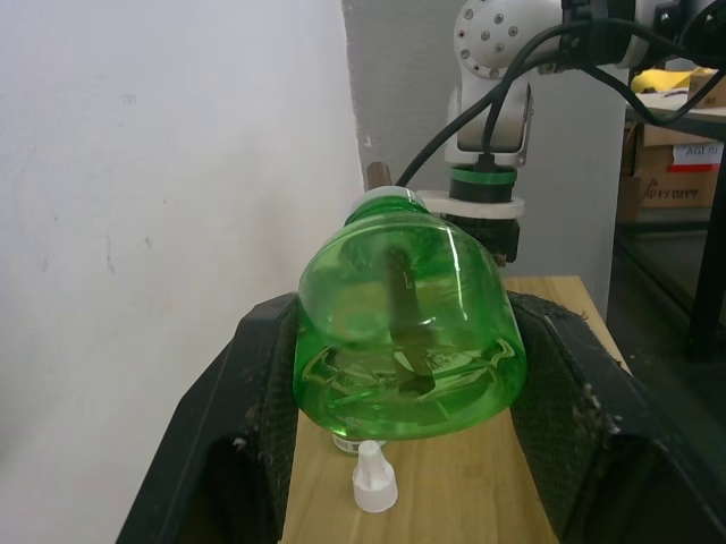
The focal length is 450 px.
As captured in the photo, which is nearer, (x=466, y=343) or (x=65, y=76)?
(x=466, y=343)

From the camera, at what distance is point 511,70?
26.9 centimetres

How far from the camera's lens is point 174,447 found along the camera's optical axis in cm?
6.0

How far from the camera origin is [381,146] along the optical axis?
2.086ft

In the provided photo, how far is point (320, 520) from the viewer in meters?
0.26

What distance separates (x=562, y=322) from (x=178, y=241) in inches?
9.46

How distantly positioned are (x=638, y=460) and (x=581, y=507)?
13 mm

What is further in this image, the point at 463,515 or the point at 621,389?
the point at 463,515

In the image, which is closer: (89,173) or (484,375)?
(484,375)

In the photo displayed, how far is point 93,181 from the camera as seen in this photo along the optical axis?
0.20 meters

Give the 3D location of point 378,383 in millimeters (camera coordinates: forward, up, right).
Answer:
(80, -20, 3)

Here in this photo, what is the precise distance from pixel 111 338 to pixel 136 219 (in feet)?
0.20

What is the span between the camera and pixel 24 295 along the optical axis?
0.562 feet

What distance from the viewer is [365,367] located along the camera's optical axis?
7.9cm

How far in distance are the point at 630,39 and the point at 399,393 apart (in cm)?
27.9

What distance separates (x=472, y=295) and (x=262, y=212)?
31.7cm

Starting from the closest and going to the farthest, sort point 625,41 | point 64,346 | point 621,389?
point 621,389 → point 64,346 → point 625,41

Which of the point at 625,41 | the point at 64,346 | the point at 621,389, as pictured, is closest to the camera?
the point at 621,389

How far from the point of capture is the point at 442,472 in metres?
0.28

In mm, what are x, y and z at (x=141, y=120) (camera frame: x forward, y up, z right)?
(237, 79, -115)

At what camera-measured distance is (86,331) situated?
200mm

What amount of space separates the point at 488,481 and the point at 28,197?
27.7 centimetres

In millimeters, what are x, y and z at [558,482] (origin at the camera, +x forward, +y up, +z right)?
(70, -33, 31)
